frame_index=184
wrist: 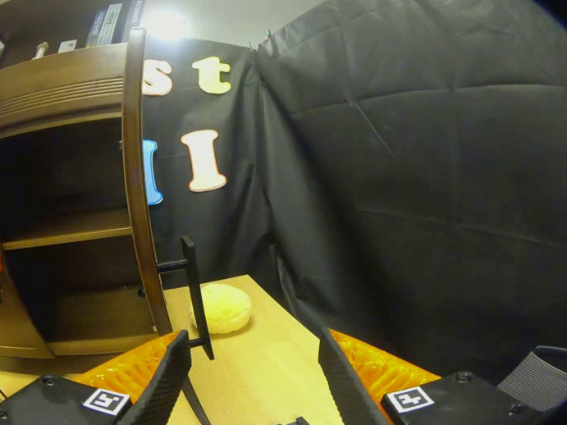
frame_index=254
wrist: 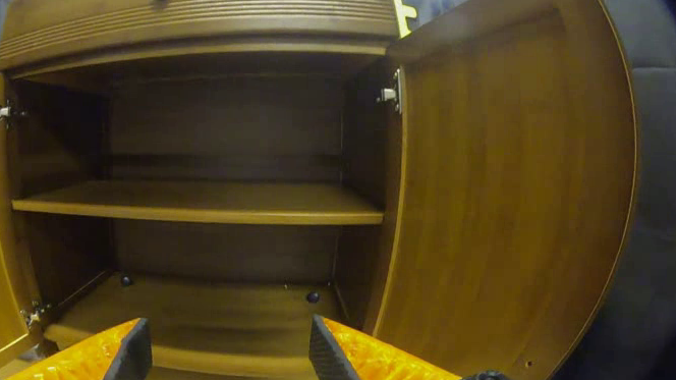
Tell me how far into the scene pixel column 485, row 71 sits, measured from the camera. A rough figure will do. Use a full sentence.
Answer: The scene depth at pixel column 485, row 71 is 201mm.
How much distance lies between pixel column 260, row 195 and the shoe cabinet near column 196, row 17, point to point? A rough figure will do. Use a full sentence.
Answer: The Euclidean distance from pixel column 260, row 195 to the shoe cabinet near column 196, row 17 measures 288mm.
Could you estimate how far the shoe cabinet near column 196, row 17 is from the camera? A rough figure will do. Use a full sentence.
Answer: In this image, the depth of the shoe cabinet near column 196, row 17 is roughly 296mm.
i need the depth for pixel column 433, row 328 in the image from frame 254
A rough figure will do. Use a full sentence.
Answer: From the lens, pixel column 433, row 328 in the image from frame 254 is about 267mm away.
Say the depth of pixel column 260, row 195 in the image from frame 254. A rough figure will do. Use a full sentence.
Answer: The photo places pixel column 260, row 195 in the image from frame 254 at a depth of 459mm.
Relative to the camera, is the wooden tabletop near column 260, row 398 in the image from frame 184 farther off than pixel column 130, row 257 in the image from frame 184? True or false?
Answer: False
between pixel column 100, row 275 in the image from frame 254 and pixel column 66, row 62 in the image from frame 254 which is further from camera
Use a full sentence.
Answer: Ranking pixel column 100, row 275 in the image from frame 254 and pixel column 66, row 62 in the image from frame 254 by depth, the farther comes out as pixel column 100, row 275 in the image from frame 254.
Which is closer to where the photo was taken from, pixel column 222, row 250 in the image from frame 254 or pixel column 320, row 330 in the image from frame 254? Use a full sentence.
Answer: Of pixel column 222, row 250 in the image from frame 254 and pixel column 320, row 330 in the image from frame 254, the shallower in depth is pixel column 320, row 330 in the image from frame 254.
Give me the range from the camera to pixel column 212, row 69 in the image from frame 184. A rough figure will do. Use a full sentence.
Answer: From where the picture was taken, pixel column 212, row 69 in the image from frame 184 is about 1182mm away.
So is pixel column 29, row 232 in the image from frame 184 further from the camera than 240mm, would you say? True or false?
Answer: True
